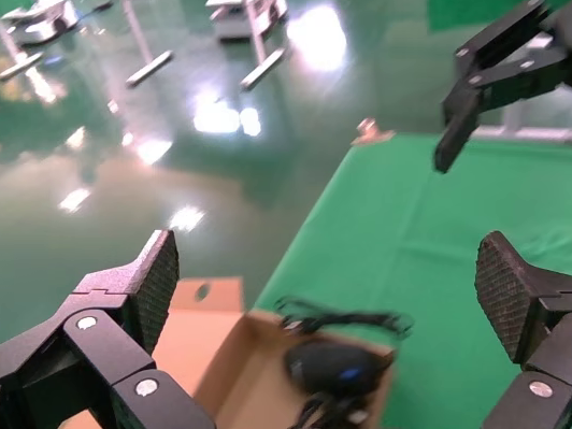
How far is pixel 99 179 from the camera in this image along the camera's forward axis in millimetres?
2299

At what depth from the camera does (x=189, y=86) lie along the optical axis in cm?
289.9

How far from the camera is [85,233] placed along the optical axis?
1993 millimetres

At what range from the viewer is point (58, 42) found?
4.098 meters

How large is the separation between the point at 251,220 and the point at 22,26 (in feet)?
11.560

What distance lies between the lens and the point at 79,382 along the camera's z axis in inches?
4.06

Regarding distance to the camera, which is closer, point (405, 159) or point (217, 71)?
point (405, 159)

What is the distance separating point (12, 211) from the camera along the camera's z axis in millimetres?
2227

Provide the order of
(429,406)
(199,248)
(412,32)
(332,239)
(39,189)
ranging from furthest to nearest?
(412,32) > (39,189) > (199,248) > (332,239) > (429,406)

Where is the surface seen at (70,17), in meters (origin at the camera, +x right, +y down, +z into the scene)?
(-1.943, -1.777, 4.280)

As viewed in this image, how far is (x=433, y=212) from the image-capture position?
26.89 inches

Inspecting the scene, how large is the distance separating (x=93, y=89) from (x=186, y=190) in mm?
1522

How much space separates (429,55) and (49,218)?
84.33 inches

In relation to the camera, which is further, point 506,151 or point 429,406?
point 506,151

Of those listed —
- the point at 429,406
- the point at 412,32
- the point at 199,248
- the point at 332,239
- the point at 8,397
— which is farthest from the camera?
the point at 412,32

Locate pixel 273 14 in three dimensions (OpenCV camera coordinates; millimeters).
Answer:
(-86, -1436, 3377)

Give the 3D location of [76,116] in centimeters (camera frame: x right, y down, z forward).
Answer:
(-126.8, -59.4, 287.6)

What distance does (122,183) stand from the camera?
2230 mm

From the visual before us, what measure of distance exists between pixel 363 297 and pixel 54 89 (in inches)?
131.14

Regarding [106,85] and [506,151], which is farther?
[106,85]

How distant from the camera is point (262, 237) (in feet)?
5.798

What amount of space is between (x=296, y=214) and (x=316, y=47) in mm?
1593

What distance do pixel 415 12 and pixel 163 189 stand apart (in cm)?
215.2
